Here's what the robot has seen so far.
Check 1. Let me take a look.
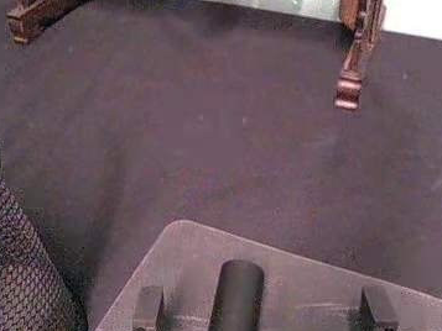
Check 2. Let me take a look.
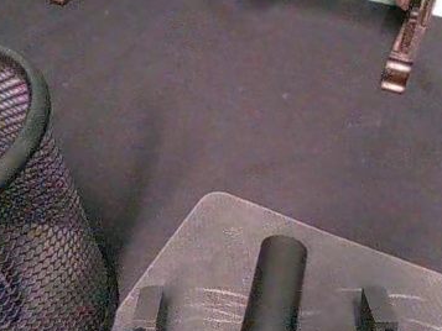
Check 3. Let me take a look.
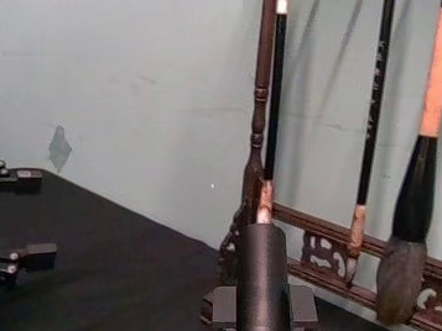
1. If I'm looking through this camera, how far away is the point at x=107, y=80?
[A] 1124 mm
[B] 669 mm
B
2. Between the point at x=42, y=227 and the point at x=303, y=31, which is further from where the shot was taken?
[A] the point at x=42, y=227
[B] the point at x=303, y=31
A
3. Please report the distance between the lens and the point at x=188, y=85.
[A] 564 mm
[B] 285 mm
A
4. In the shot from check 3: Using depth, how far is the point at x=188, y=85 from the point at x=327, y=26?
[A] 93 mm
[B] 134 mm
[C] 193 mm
C
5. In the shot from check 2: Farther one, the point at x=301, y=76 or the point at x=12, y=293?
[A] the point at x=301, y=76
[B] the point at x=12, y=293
A
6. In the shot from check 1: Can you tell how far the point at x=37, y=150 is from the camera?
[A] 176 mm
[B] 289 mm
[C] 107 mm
B
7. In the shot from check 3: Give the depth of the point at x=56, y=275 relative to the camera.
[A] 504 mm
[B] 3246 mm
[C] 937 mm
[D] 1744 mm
A
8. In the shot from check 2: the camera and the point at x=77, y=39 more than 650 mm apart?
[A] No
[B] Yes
A
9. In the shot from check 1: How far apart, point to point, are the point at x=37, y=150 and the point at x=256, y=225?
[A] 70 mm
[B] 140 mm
B
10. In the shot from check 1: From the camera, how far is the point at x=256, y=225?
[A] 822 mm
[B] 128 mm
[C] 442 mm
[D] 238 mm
D
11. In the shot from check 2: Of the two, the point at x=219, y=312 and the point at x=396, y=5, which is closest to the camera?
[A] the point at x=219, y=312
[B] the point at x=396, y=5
A
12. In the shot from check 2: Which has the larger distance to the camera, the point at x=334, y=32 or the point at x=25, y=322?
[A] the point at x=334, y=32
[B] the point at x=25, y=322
A
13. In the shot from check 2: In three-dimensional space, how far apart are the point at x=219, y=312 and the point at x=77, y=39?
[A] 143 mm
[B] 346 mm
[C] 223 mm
C
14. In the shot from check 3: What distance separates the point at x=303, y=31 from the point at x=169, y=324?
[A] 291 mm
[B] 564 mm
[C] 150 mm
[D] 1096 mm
A
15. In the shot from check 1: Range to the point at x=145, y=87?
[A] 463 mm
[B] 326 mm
B
